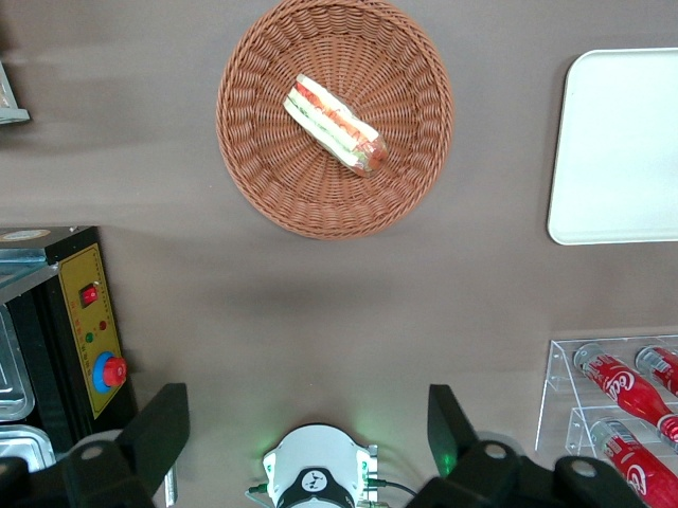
**Question:** depth of the round reddish-brown wicker basket at (277, 180)
I need it in cm.
**Answer:** 56.9 cm

**Question:** I'd like to know which is nearer the camera: the sandwich at (333, 124) or the cream tray at (620, 148).
**Answer:** the sandwich

**Question:** If you measured straight from the sandwich at (333, 124) to the round reddish-brown wicker basket at (277, 180) with a ruler, what would you get in cm?
**Answer:** 13.8 cm

**Question:** Taking depth into account, what's the distance between the cream tray at (620, 148) and the red button at (90, 296) in cm?
**Answer:** 76.9 cm

**Question:** What's the spatial distance between the spot at pixel (226, 120) and the spot at pixel (338, 86) in cm?
**Answer:** 15.0 cm

**Question:** What depth would a depth sensor at the camera report for the red button at (90, 296) in cm?
**Answer:** 56.0 cm

